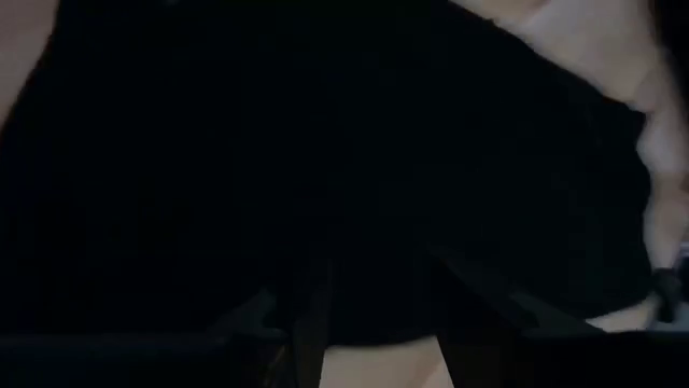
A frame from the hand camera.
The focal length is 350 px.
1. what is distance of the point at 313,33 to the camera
Looks like 18.4 centimeters.
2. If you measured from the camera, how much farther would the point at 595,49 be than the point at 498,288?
About 24.3 centimeters.
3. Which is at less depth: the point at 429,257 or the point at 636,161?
The point at 429,257 is closest.
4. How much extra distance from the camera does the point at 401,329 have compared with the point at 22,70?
I'd say 8.0 centimeters.
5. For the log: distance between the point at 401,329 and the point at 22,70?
That's roughly 21.3 centimeters.
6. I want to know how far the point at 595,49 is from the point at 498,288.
approx 35.0 centimeters
